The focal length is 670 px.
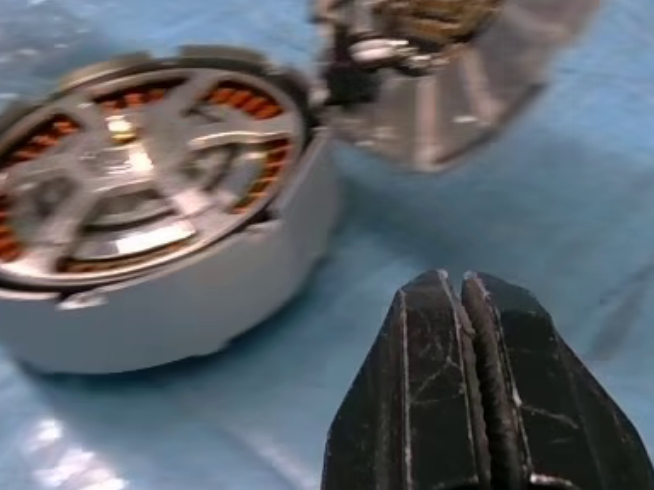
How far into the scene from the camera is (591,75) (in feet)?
0.688

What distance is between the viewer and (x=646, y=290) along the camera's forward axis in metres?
0.145

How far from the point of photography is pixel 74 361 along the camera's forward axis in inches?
5.46

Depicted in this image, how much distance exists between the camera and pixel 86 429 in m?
0.143

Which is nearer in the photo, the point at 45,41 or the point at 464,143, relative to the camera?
the point at 464,143

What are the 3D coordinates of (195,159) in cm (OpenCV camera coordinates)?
(-2.9, -1.9, 15.2)

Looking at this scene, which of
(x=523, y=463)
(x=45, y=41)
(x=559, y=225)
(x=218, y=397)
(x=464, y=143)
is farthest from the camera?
(x=45, y=41)

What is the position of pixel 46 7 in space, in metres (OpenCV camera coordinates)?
(-0.132, -0.113, 0.324)

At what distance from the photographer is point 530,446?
0.061 m

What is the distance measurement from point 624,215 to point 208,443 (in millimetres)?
111

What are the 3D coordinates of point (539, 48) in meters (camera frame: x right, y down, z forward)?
(0.035, -0.032, 0.107)

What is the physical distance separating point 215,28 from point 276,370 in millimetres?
179

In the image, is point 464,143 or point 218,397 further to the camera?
point 218,397

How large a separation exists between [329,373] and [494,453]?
0.263 feet

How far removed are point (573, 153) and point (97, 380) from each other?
0.441 ft

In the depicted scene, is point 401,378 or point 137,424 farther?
point 137,424

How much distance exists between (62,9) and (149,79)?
0.176m

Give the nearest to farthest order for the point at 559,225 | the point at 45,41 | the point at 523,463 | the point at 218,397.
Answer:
the point at 523,463 → the point at 218,397 → the point at 559,225 → the point at 45,41

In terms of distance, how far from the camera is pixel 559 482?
2.30 inches

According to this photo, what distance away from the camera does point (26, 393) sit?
153 mm

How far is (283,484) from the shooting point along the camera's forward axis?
12.6cm

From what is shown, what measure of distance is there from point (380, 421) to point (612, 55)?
19.1cm

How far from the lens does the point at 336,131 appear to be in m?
0.151
